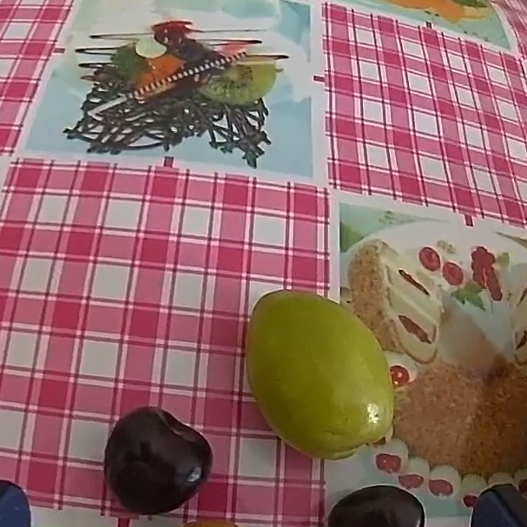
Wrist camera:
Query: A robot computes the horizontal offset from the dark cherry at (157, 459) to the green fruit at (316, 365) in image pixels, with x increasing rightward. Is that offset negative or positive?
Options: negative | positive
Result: positive
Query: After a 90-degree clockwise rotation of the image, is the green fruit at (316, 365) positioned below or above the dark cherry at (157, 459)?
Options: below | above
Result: below
